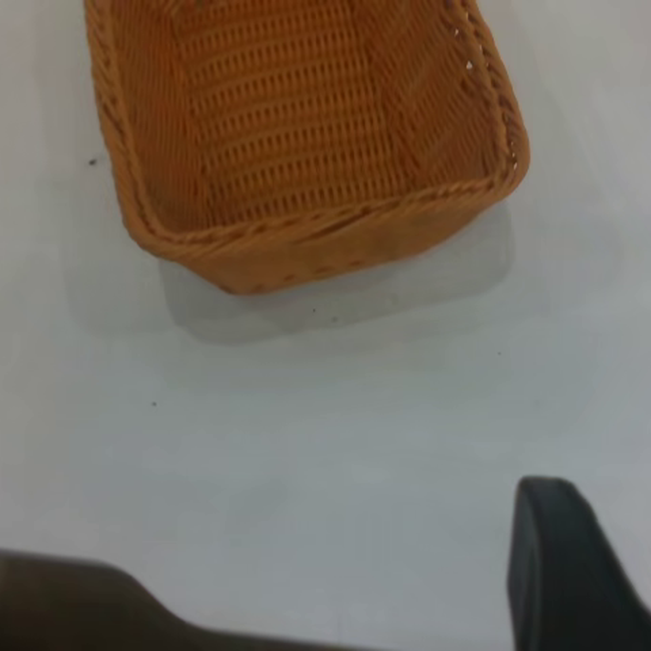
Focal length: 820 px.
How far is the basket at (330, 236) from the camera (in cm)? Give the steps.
Physical size ~ 20.6 cm
Edge pixels: (106, 147), (528, 147)
Size in pixels = 528 - 106 = 422 px
Depth = focal length * physical size / size in pixels = 820 * 20.6 / 422 = 40.0 cm
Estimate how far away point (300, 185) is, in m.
0.497
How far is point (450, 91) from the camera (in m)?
0.458
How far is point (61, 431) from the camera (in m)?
0.451
